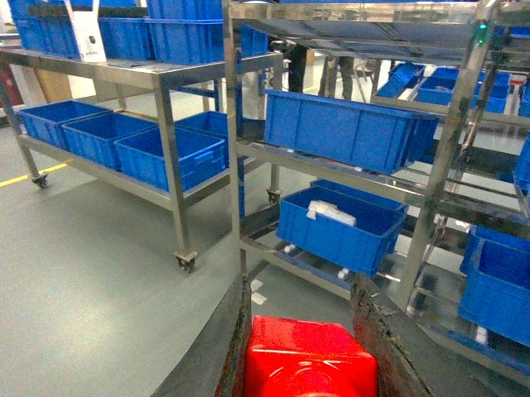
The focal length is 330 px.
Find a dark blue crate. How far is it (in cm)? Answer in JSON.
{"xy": [358, 247], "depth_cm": 115.9}
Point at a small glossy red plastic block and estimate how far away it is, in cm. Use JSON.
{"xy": [296, 357], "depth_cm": 7.6}
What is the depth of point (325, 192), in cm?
152.4
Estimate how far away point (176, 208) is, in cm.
138.2
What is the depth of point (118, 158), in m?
1.61
